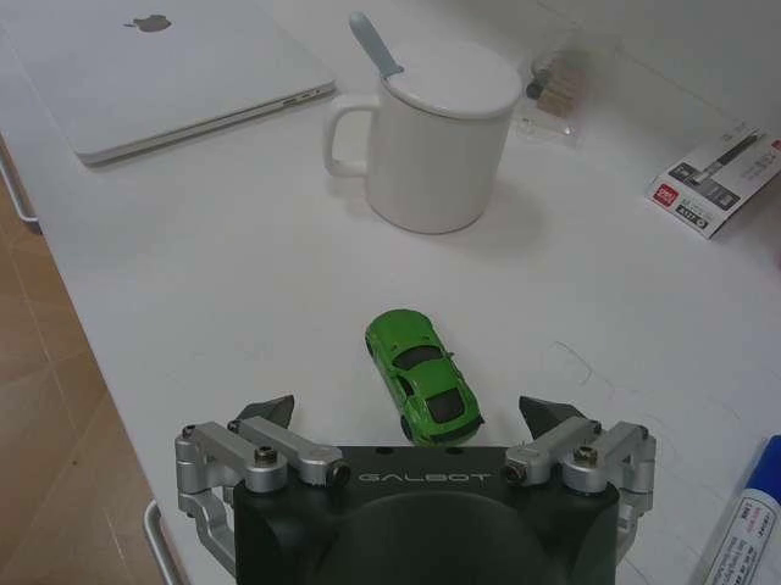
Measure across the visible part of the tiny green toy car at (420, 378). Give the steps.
Real size ≈ 3.7 cm
Opposite edges: (390, 392), (455, 363)
Apparent size = √((455 − 390)² + (392 − 363)²) = 71 px
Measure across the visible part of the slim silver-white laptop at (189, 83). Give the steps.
Real size ≈ 23.7 cm
Opposite edges: (31, 83), (333, 83)
Apparent size = 333 − 31 = 302 px
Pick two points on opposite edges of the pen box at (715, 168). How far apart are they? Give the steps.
Real size ≈ 6.0 cm
Opposite edges: (696, 148), (747, 201)
Apparent size = √((747 − 696)² + (201 − 148)²) = 74 px
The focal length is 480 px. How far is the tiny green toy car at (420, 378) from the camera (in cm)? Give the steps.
Distance = focal length × real size / apparent size = 480 × 3.7 / 71 = 25.0 cm
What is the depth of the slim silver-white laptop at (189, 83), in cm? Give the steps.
Distance = focal length × real size / apparent size = 480 × 23.7 / 302 = 37.7 cm
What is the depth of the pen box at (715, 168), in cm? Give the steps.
Distance = focal length × real size / apparent size = 480 × 6.0 / 74 = 38.9 cm
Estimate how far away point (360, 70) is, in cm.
44.7
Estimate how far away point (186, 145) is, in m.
0.361
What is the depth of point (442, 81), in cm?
27.1
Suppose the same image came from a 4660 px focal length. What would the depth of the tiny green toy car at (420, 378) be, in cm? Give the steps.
Distance = focal length × real size / apparent size = 4660 × 3.7 / 71 = 242.8 cm
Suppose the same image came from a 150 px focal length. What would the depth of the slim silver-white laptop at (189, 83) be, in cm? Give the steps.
Distance = focal length × real size / apparent size = 150 × 23.7 / 302 = 11.8 cm
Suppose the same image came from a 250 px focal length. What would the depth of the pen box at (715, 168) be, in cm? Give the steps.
Distance = focal length × real size / apparent size = 250 × 6.0 / 74 = 20.3 cm
